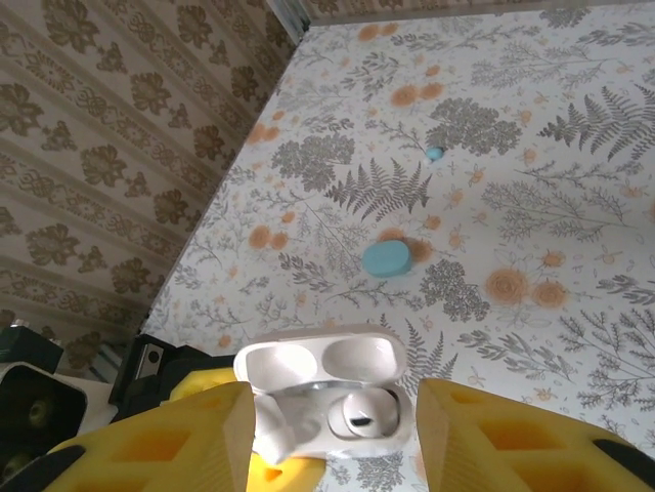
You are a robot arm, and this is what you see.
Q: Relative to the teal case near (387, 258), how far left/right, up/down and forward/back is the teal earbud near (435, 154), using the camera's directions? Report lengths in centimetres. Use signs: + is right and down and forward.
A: 7.0, -13.5, 4.6
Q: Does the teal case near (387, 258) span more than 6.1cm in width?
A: No
